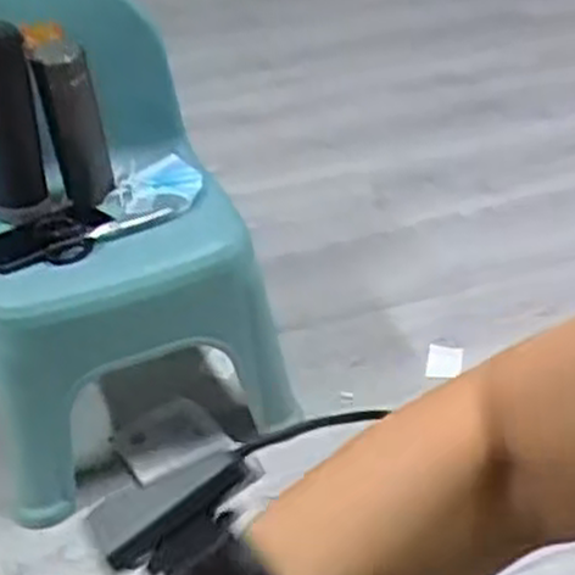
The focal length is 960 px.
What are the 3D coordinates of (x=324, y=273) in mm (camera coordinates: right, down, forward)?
(69, -25, 1771)

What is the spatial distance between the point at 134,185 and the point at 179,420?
332 mm

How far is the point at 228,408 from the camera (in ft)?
4.616

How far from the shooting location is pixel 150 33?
1.226m

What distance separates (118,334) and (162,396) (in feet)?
1.029

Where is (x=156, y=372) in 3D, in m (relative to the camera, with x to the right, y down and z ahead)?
(-0.196, 0.128, 1.466)

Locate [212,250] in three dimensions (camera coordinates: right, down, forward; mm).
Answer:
(-88, -43, 1158)

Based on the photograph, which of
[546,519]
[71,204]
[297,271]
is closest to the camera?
[546,519]

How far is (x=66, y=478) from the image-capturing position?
1.250 meters

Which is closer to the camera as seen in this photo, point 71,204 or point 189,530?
point 189,530

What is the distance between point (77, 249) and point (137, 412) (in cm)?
37.1

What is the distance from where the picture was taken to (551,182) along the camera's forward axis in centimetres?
196.0

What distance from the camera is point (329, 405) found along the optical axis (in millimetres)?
1437

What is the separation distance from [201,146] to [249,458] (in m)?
1.656

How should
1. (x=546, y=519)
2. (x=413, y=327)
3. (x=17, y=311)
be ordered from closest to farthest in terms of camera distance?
(x=546, y=519) → (x=17, y=311) → (x=413, y=327)

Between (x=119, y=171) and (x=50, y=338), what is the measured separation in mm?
277

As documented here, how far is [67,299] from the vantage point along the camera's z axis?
45.04 inches

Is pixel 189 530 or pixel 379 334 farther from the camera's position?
pixel 379 334

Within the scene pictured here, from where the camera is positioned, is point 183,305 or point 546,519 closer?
point 546,519

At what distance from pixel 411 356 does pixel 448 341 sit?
0.070m

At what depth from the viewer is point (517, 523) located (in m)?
0.360

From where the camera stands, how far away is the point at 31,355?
1.153 meters

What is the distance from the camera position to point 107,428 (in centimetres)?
138.9
